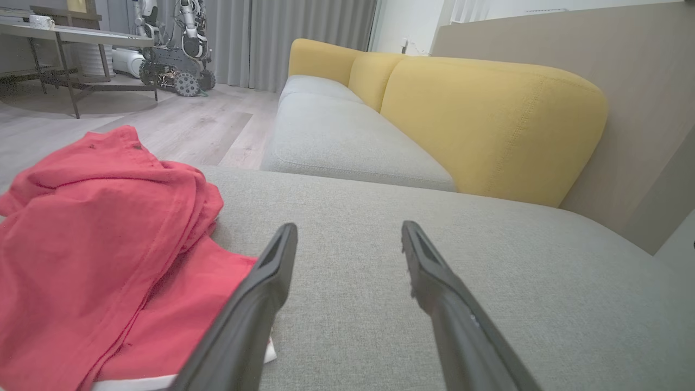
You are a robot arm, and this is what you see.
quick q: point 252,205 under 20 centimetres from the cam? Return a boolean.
false

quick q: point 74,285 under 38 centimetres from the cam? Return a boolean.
true

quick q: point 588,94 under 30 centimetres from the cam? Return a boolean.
false

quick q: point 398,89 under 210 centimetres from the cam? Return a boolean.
true

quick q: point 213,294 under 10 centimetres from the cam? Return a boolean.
false

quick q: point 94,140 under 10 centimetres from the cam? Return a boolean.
false

